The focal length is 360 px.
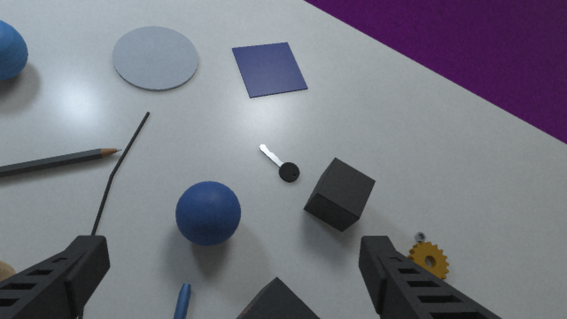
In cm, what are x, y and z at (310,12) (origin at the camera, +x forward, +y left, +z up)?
(49.9, -3.7, 20.1)

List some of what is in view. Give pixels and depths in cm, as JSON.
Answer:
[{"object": "pencil", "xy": [56, 161], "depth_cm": 32.1}, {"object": "key", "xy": [283, 167], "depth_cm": 37.7}, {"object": "plug", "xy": [182, 302], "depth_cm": 29.4}, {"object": "gear", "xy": [432, 255], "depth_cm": 36.5}, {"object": "ball", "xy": [207, 213], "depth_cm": 28.6}, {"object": "nut", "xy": [422, 236], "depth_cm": 37.9}]

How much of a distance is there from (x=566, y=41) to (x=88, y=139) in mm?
2770

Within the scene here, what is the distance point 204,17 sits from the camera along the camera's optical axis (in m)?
0.45

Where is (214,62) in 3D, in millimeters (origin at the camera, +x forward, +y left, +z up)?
(423, 80, 113)

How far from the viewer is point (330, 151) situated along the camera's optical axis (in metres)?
0.40

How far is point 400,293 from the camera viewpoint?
0.10 m

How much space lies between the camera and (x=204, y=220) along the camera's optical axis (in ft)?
0.94

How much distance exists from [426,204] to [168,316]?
0.28 metres

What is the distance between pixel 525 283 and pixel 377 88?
0.892ft

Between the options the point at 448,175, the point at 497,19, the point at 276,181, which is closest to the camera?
the point at 276,181

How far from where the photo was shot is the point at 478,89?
1.84 meters

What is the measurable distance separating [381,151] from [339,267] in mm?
145

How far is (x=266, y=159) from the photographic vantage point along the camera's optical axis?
381mm

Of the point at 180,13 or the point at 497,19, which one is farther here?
the point at 497,19

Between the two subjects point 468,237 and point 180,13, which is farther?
point 180,13

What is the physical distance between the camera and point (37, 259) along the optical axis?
0.29 metres

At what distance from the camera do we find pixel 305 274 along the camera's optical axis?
33.6cm
